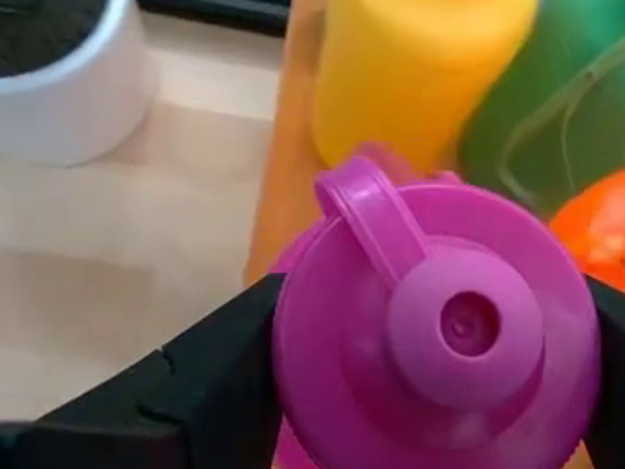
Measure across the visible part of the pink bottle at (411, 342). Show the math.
Real size ≈ 4.6 cm
Edges: (274, 342), (598, 342)
Size in the image = 598 - 274 = 324 px
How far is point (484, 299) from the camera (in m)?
0.08
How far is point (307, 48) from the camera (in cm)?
26.5
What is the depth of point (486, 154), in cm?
27.0
